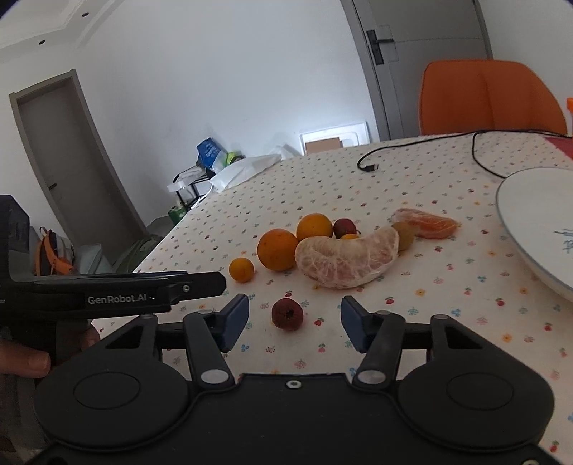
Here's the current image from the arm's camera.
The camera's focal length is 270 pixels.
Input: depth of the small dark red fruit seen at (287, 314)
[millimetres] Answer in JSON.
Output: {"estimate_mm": 194}
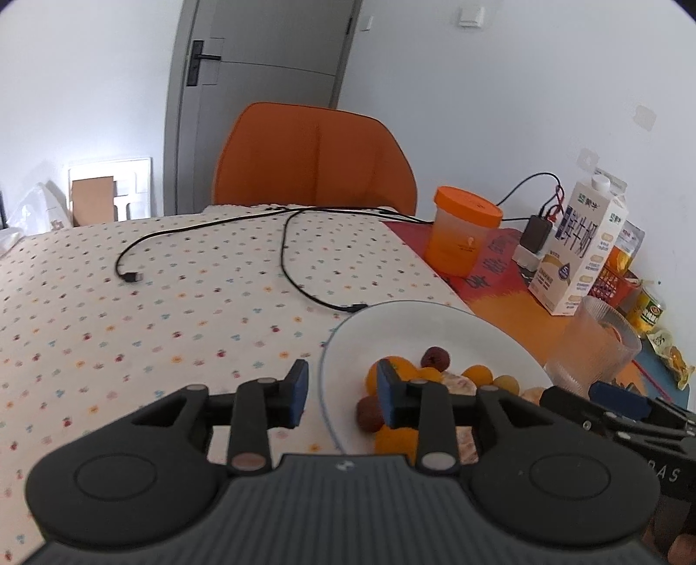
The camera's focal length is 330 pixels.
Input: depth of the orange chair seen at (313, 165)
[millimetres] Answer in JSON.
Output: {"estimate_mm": 705}
